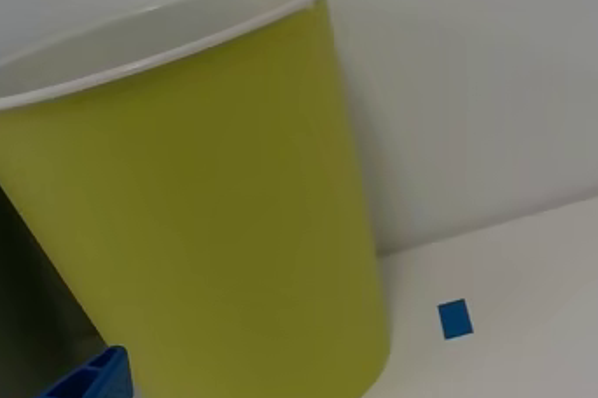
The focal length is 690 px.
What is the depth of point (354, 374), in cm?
39.7
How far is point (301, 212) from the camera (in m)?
0.345
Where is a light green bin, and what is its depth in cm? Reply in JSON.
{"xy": [217, 247], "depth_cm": 32.6}
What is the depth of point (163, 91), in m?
0.282
